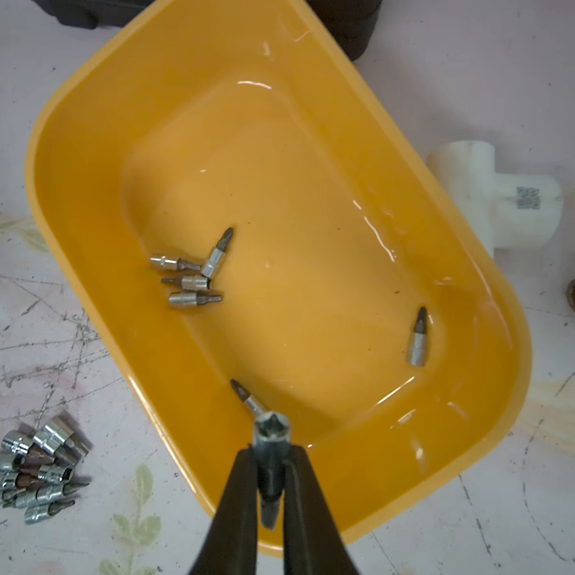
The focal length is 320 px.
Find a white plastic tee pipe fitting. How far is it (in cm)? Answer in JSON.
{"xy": [509, 206], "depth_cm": 16.1}
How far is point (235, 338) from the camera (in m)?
0.212
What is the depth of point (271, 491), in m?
0.084
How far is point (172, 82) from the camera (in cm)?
19.3
